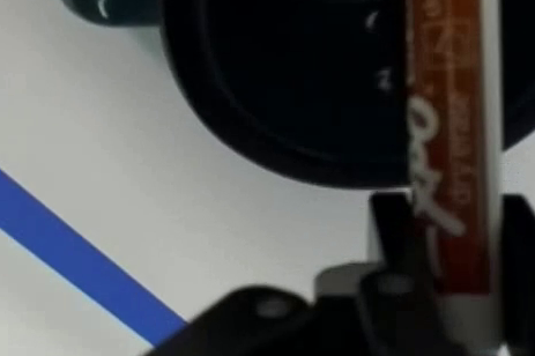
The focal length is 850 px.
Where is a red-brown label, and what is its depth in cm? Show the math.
Position in the image: (453, 86)
Edges: (408, 121), (484, 119)
Apparent size = sqrt((484 - 408)**2 + (121 - 119)**2) = 76 px
True size ~ 1.4 cm
Distance from the camera = focal length * true size / apparent size = 850 * 1.4 / 76 = 15.7 cm
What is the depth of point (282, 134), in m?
0.207
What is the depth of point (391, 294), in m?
0.126
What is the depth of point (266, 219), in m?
0.353
